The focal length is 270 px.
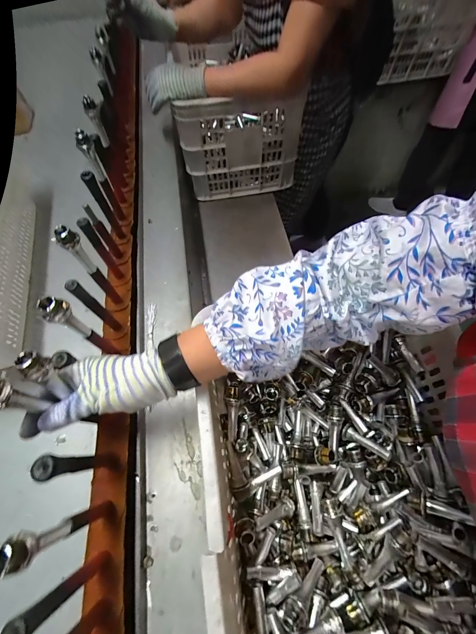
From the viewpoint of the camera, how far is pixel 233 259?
3.042 feet

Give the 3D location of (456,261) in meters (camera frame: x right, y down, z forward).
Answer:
(0.154, -0.039, 0.190)

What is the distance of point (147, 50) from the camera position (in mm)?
1160

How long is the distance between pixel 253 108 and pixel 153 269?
644 mm

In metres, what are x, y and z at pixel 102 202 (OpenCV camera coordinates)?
(-0.255, -0.216, 0.509)

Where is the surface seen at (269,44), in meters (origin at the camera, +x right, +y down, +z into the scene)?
(0.096, -0.825, 0.815)

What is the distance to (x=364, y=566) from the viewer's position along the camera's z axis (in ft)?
1.177

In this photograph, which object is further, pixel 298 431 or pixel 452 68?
pixel 452 68

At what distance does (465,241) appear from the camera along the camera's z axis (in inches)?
7.65

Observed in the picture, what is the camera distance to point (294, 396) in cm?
43.9

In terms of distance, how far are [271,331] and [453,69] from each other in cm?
184.7

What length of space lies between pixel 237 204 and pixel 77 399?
83.9 cm

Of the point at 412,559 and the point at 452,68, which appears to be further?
the point at 452,68

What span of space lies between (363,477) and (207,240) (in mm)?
777

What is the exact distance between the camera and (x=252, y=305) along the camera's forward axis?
272mm

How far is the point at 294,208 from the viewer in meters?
1.091

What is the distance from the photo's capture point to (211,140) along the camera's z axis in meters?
0.795

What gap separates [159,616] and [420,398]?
444 mm

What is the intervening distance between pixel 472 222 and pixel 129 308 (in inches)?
18.88

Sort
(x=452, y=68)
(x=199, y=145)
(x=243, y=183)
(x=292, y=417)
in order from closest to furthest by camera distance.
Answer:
1. (x=292, y=417)
2. (x=199, y=145)
3. (x=243, y=183)
4. (x=452, y=68)

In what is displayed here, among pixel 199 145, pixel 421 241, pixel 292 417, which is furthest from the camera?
pixel 199 145

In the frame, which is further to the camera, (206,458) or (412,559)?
(412,559)

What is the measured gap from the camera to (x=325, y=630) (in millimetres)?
323
